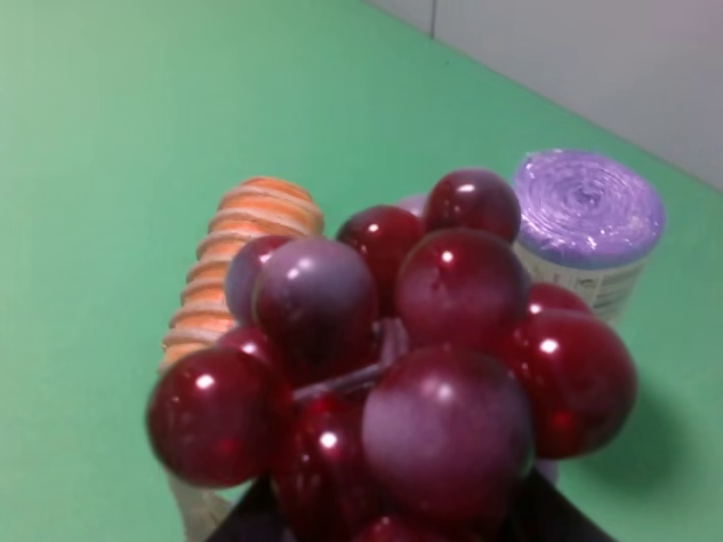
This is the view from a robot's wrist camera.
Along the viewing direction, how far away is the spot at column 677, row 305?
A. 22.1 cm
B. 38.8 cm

B

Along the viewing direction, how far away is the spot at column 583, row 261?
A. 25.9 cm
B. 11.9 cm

A

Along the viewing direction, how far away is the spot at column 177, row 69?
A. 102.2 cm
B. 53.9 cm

B

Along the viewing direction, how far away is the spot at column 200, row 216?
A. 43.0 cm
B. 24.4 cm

A

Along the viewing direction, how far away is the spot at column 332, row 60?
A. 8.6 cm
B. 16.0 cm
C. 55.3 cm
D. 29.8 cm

C

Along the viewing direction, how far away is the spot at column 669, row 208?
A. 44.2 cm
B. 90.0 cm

A

